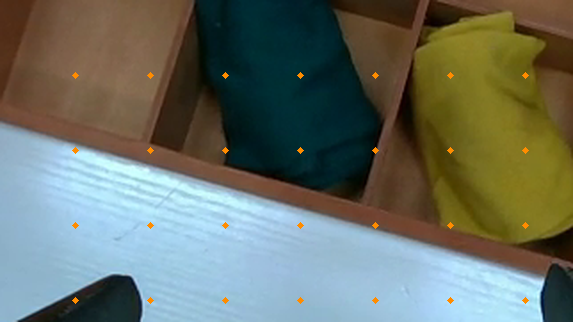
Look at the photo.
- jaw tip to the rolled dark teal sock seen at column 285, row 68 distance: 12.4 cm.
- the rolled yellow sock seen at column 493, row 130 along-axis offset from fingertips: 9.7 cm.
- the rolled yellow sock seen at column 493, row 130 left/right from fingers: Right by 5.2 cm.
